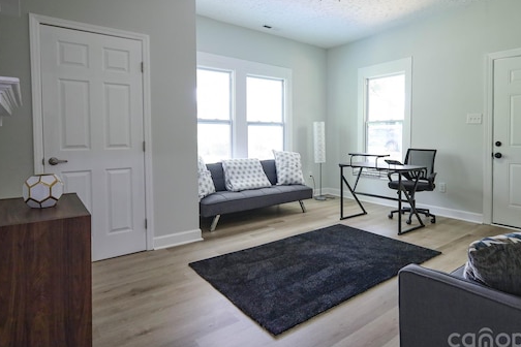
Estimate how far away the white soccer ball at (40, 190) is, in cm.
146.8
